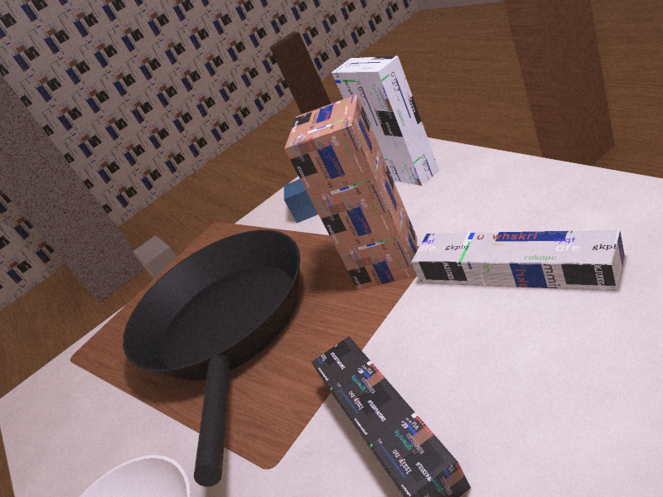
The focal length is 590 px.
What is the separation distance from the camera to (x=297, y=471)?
1.690 ft

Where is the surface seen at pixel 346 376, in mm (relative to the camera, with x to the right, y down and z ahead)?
(14, 114, 528)

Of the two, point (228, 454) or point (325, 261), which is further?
point (325, 261)

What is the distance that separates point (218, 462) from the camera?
0.468 m

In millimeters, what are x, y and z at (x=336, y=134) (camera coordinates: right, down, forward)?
(4, -108, 560)

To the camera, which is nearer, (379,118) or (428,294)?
(428,294)

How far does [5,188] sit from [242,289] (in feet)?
7.030

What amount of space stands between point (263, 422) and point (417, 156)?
398 millimetres

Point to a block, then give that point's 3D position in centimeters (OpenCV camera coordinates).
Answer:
(298,201), at (-4.7, -6.7, 84.1)

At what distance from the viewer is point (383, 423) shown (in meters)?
0.471

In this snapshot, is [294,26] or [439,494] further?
[294,26]

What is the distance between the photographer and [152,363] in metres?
0.694

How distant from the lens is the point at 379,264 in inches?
25.61

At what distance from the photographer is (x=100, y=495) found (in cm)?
55.3

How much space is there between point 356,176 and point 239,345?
215 millimetres

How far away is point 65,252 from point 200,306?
2167 mm

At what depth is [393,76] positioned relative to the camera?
725mm

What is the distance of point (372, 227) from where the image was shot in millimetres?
621
